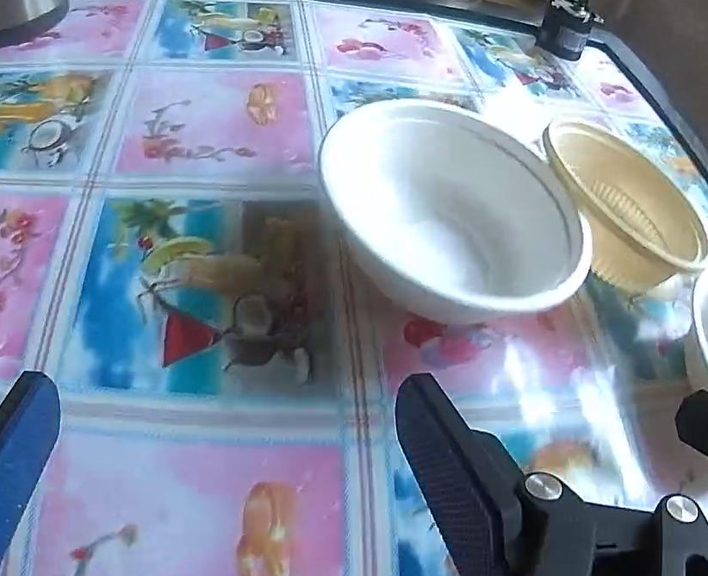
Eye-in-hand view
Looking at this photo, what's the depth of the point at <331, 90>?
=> Roughly 38.9 centimetres
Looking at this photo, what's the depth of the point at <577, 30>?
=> Roughly 51.0 centimetres
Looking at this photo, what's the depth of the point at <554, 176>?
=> Roughly 29.2 centimetres
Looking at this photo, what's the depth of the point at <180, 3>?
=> Roughly 44.7 centimetres
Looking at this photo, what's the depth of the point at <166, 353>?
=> Roughly 23.4 centimetres
